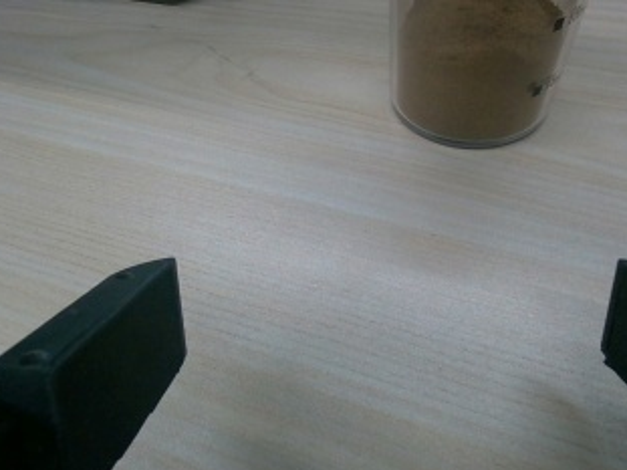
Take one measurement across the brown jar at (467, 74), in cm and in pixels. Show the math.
Physical size ~ 8.0 cm
Edges: (392, 74), (559, 74)
Apparent size = 559 - 392 = 167 px
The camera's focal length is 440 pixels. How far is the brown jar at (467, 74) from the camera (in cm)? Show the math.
Depth = focal length * physical size / apparent size = 440 * 8.0 / 167 = 21.1 cm
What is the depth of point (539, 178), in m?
0.210
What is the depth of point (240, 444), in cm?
14.5
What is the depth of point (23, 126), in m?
0.259
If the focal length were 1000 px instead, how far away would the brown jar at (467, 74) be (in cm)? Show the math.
Depth = focal length * physical size / apparent size = 1000 * 8.0 / 167 = 47.9 cm
